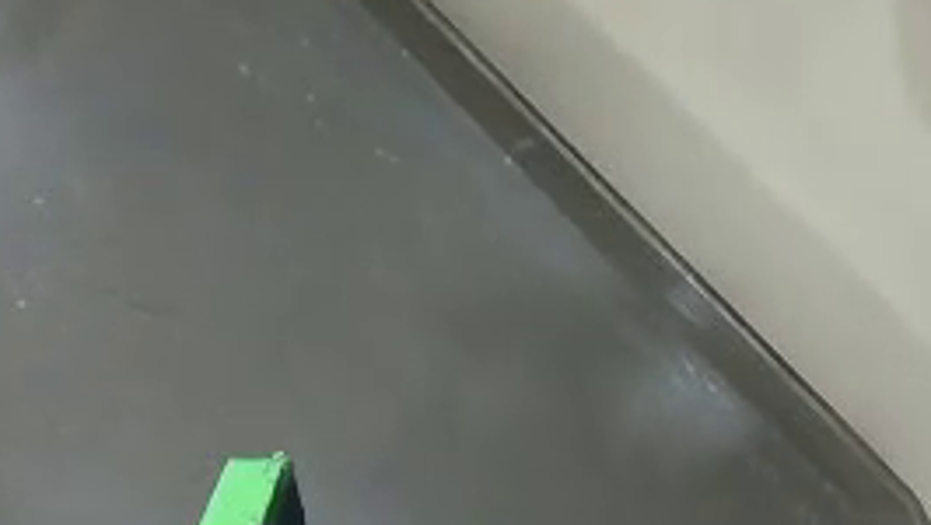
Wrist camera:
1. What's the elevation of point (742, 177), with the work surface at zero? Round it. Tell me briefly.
It's 0 centimetres up.
